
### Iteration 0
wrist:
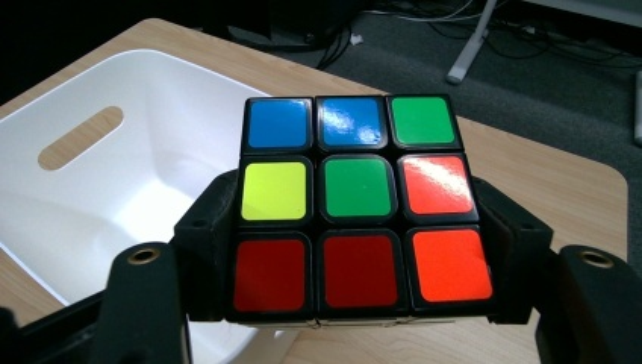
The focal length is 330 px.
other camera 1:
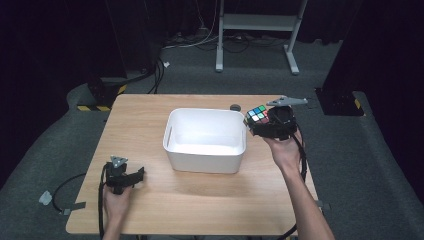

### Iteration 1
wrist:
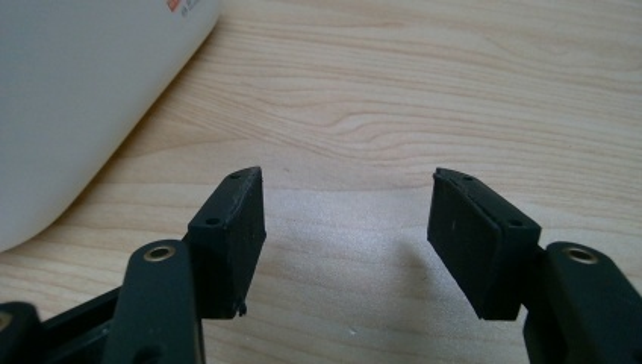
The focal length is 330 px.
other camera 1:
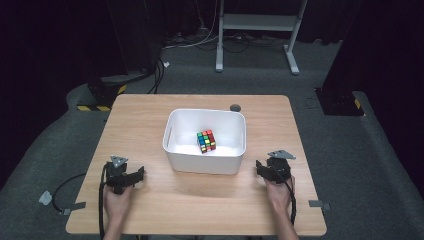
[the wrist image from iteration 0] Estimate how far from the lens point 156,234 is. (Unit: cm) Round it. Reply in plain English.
It's about 35 centimetres away.
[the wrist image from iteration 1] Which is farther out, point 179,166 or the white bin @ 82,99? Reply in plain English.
That's point 179,166.
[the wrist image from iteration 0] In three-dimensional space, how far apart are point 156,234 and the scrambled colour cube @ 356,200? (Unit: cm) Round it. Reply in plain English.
Best guess: 33 centimetres.
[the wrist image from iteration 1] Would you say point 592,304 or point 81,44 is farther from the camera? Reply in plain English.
Looks like point 81,44.
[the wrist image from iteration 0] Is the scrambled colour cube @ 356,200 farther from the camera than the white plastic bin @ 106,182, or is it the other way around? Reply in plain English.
The white plastic bin is further away.
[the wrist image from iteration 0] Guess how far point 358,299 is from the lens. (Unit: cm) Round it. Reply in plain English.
It's roughly 7 centimetres from the lens.
